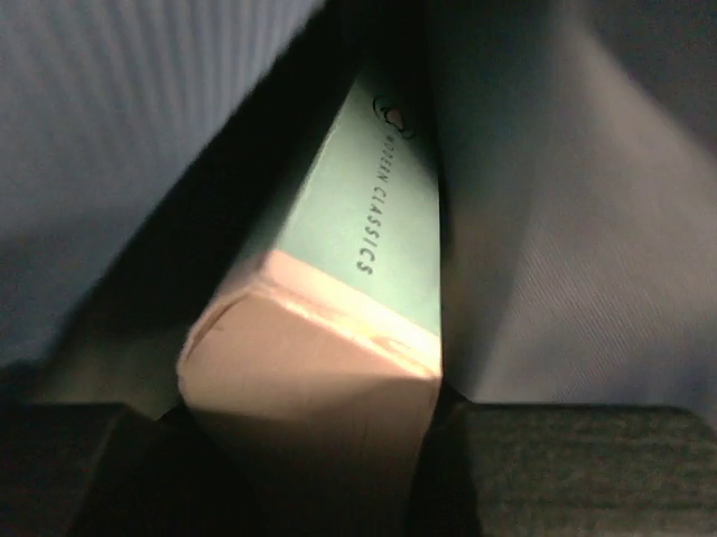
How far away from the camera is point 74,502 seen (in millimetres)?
29

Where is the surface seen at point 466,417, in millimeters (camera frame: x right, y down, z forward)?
(8, 11, 33)

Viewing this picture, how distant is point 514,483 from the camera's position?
0.097 feet

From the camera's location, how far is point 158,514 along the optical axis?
0.029 meters

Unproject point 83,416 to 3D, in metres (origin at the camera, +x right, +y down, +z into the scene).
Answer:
(-0.021, 0.011, 0.033)

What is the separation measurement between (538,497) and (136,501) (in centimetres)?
2.7

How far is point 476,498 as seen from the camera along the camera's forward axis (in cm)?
2.9

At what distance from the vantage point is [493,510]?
0.028 meters

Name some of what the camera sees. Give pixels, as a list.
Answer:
- paperback [387, 224]

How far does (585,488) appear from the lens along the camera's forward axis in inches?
1.16

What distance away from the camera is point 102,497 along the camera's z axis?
29 mm

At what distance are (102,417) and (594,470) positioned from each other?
0.036 meters

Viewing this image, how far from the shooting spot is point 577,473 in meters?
0.030
